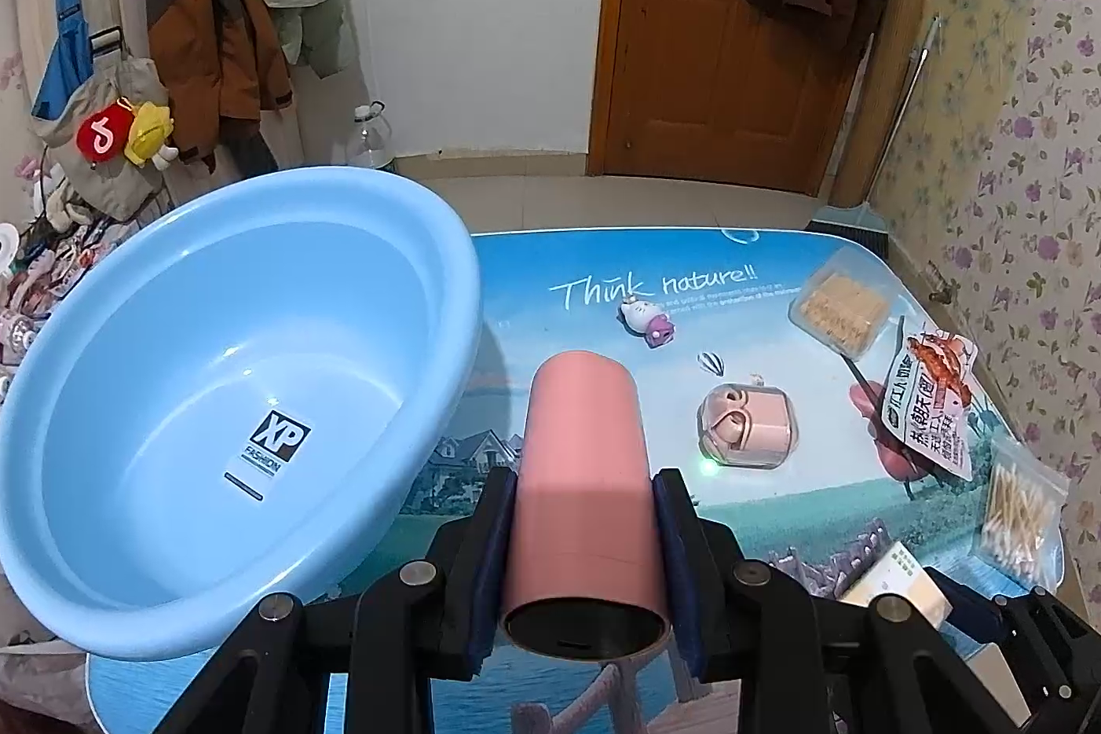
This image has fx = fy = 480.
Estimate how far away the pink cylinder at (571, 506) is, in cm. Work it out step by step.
Real size ≈ 3.1 cm
Edge pixels: (514, 506), (656, 506)
Apparent size = 656 − 514 = 142 px
Depth = focal length × real size / apparent size = 480 × 3.1 / 142 = 10.5 cm
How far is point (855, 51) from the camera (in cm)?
116.3
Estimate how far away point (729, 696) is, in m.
0.153
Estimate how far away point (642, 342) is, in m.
0.291
